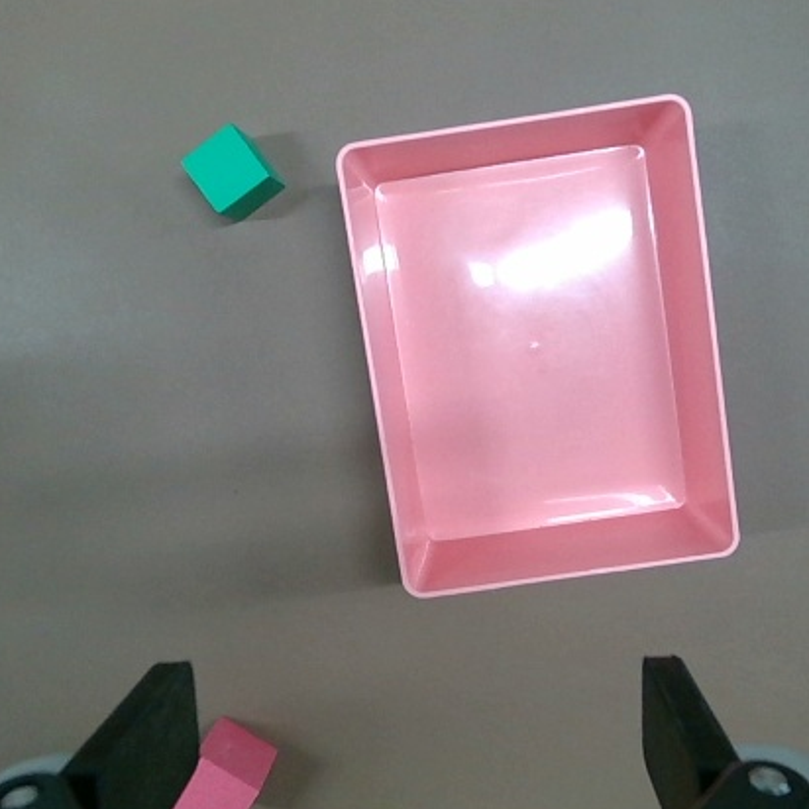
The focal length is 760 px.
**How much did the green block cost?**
Can't tell from the photo.

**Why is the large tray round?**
The tray isn't round; it is rectangular with rounded corners.

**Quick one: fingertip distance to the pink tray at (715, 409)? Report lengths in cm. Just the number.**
40.7

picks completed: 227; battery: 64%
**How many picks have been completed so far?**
227 picks

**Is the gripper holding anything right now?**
No, the gripper is open and doesn't appear to be holding anything, though a pink block is right beside its left finger.

